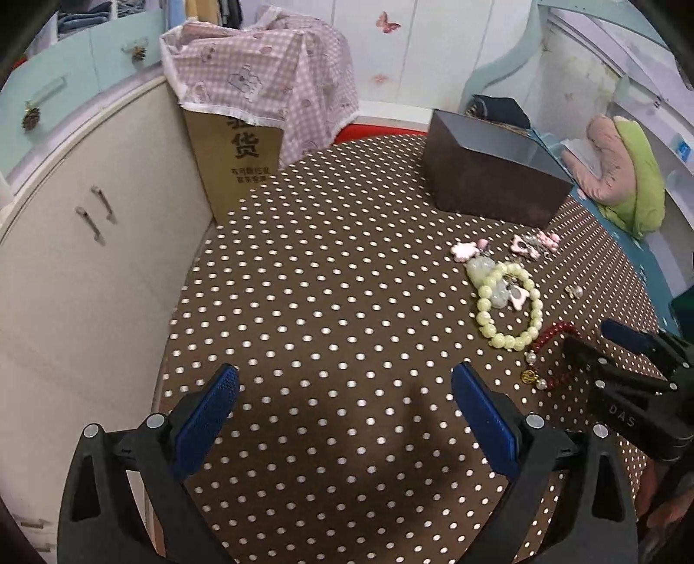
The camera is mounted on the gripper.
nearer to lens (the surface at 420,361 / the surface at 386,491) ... the surface at 386,491
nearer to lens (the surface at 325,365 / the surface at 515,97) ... the surface at 325,365
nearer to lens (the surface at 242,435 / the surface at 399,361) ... the surface at 242,435
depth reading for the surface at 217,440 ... 12.3 cm
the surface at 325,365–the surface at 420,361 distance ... 5.8 cm
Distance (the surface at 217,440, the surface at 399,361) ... 11.9 cm
